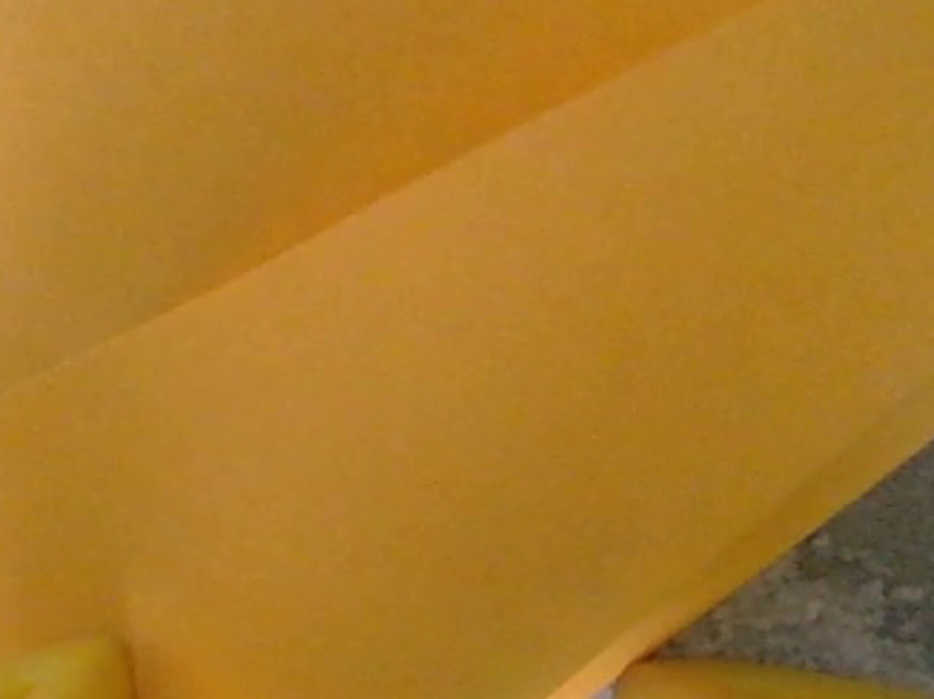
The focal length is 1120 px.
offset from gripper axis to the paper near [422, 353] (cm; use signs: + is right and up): [0.1, 3.3]
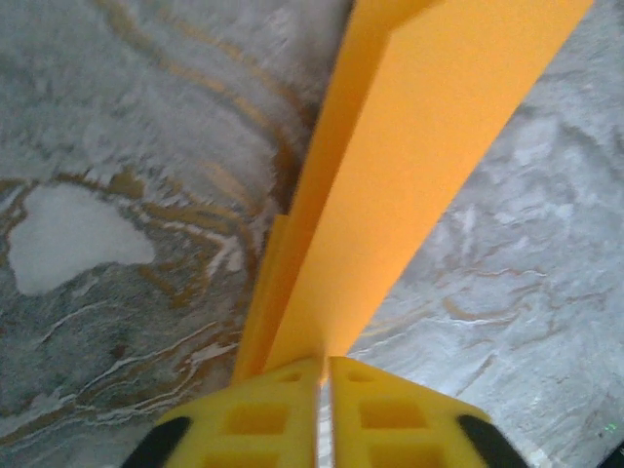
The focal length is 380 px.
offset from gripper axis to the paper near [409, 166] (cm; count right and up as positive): [1.9, 4.9]
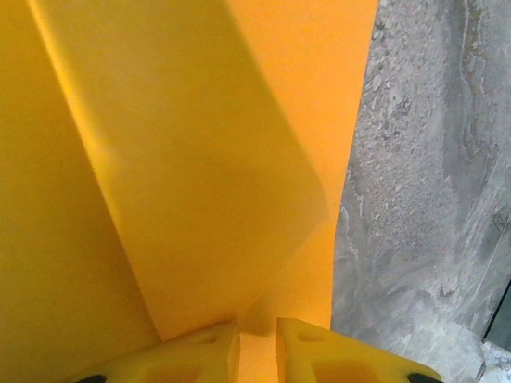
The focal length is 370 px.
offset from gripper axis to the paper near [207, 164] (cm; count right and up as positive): [-0.9, 4.9]
